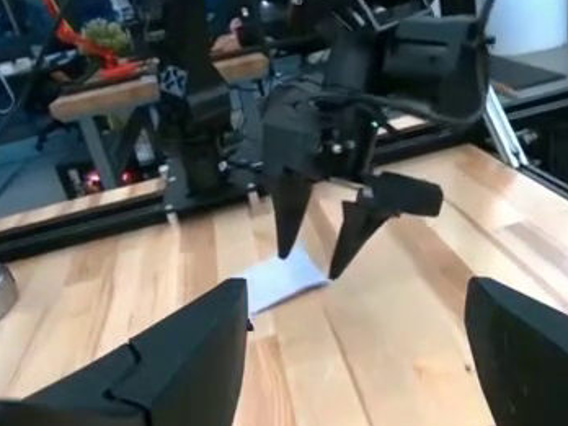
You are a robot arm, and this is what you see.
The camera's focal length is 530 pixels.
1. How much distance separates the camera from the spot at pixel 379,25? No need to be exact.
39 cm
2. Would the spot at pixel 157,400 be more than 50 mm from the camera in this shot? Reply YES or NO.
YES
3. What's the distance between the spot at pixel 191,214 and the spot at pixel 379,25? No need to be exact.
39 cm
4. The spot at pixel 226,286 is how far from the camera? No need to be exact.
10 cm
